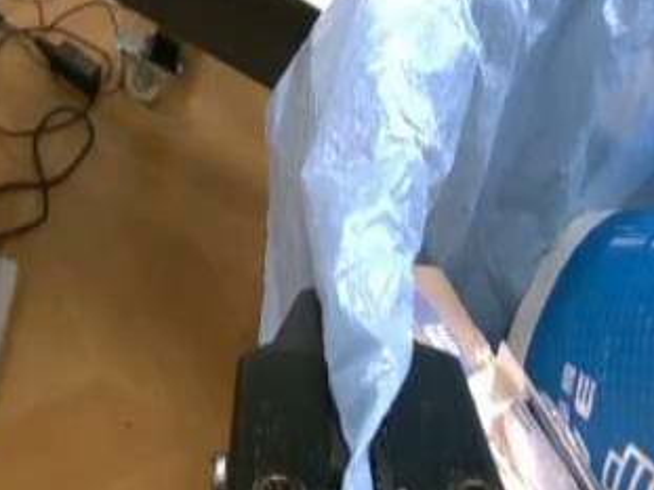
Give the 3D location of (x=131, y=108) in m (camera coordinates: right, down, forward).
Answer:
(-0.396, -0.205, 1.378)

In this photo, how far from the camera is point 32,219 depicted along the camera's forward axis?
3.675ft

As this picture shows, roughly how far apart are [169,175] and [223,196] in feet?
0.367

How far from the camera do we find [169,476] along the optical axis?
98.2cm

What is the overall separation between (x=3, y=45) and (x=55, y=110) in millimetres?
156

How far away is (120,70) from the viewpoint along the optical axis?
4.642 feet

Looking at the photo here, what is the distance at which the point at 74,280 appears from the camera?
109.2 cm

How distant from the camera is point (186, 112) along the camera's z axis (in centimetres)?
144.3

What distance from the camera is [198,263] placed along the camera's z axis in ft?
4.044

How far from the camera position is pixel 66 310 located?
1.056 metres

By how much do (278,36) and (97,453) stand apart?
79.2cm

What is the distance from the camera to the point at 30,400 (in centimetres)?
94.9

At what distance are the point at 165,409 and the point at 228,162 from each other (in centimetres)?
49.9

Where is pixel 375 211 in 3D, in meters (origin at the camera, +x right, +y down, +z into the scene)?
(0.008, -0.004, 0.117)

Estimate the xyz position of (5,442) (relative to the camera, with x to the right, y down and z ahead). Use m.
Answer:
(-0.446, 0.205, 0.899)

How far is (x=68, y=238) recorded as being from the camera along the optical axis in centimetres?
113.2
